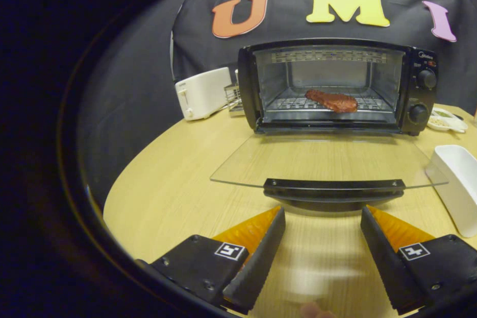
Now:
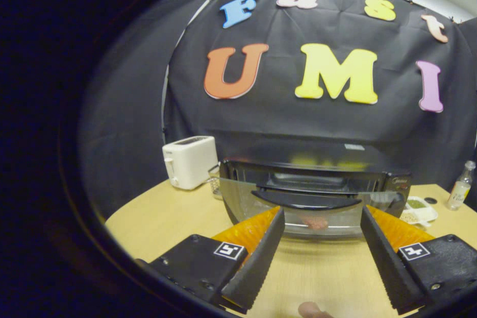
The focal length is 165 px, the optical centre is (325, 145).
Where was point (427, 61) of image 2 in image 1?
[433, 2]
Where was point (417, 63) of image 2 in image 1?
[423, 2]
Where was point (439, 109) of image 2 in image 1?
[452, 39]
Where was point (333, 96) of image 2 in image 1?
[345, 19]
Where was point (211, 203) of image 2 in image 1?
[227, 122]
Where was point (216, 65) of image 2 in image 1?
[222, 14]
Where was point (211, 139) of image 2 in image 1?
[225, 68]
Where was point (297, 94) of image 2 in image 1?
[309, 19]
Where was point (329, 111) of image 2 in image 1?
[344, 31]
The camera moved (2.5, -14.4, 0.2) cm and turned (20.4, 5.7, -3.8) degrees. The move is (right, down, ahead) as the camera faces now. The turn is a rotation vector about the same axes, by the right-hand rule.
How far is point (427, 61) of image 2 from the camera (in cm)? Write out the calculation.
Same point in image 1: (433, 2)
Lens distortion: too large to triangulate
Estimated depth ≈ 60.9 cm
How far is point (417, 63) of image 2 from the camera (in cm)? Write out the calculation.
Same point in image 1: (423, 2)
Lens distortion: too large to triangulate
Estimated depth ≈ 61.1 cm
